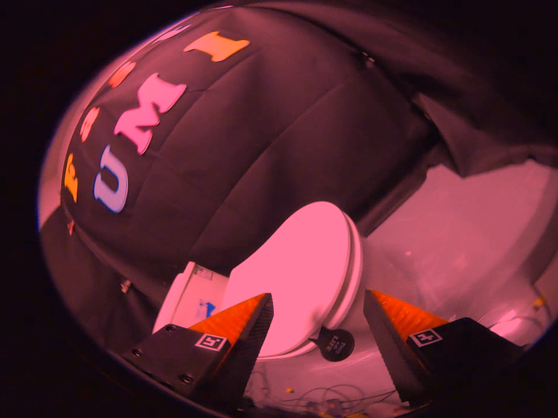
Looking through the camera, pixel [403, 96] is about 20.6 inches away.
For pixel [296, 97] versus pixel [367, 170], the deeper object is pixel [367, 170].
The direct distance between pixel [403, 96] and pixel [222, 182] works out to 32.7 inches.
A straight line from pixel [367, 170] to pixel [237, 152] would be 19.4 inches long.
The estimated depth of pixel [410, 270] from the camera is 17.8 inches.
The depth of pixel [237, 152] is 25.4 inches.
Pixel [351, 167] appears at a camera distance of 26.2 inches.
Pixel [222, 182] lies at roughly 27.1 inches from the camera.
